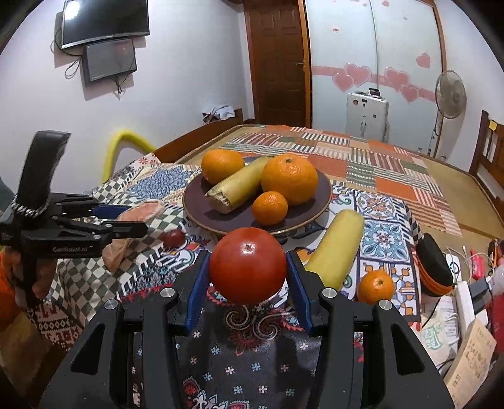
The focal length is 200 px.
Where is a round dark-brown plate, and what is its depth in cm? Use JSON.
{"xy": [198, 210], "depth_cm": 23.2}
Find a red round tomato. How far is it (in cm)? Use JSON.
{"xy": [247, 267], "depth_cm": 9.8}
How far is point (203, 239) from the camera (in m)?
0.22
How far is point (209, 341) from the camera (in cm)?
12.1
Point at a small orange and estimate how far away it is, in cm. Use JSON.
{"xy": [270, 206], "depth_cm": 18.6}
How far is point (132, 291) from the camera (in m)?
0.16
